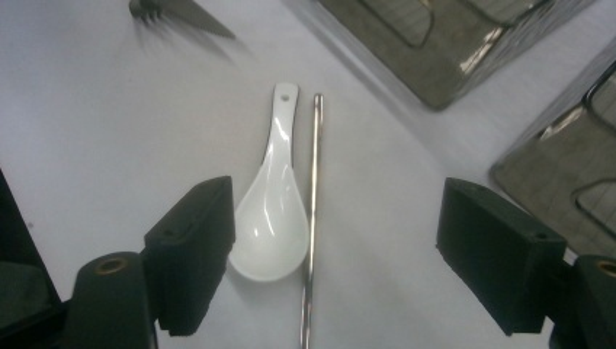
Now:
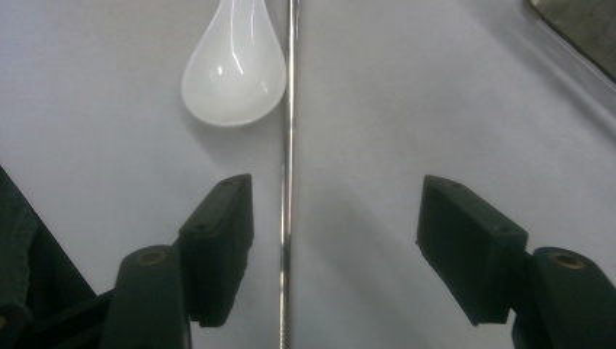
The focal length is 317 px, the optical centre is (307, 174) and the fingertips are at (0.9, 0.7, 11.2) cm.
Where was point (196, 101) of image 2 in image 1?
[237, 256]
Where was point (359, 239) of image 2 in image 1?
out of view
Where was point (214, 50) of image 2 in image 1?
[252, 212]
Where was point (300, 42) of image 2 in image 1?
[319, 206]
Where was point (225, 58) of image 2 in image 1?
[260, 222]
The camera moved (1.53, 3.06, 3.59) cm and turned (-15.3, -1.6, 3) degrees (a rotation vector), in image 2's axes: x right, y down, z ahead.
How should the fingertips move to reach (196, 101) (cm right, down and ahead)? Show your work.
In image 1: (237, 256)
Lens distortion: small
With the camera's turn undone = (237, 256) rotated by (15.3, 1.6, -3) degrees = (250, 173)
Disparity in y = 173 - 101 = 72 px
Pixels from centre = 173 - 174 = -1 px
Depth = (focal length * move down - pixels from centre * move ahead) / disparity = (317 * 3.06 - (-1) * 3.59) / 72 = (970.02 - (-3.59)) / 72 = 973.61 / 72 = 13.5 cm
Right of the camera = (x - centre x) * depth / focal length = (196 - 307) * 13.5 / 317 = -4.7 cm
Down from the camera = (y - centre y) * depth / focal length = (101 - 174) * 13.5 / 317 = -3.1 cm
From the fingertips = (right, down, depth) - fingertips = (-4.7, -3.1, 13.5) - (0.9, 0.7, 11.2) = (-5.6, -3.8, 2.3) cm
Would the fingertips close on that exact spot? no
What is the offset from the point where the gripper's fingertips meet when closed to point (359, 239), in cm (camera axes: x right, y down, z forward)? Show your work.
In image 1: out of view, so can't triangulate
Depth ≈ 13.9 cm
Right of the camera = (x - centre x) * depth / focal length = (359 - 307) * 13.9 / 317 = 2.3 cm
Down from the camera = (y - centre y) * depth / focal length = (239 - 174) * 13.9 / 317 = 2.9 cm
From the fingertips = (right, down, depth) - fingertips = (2.3, 2.9, 13.9) - (0.9, 0.7, 11.2) = (1.4, 2.2, 2.7) cm
Would the fingertips close on that exact spot? no
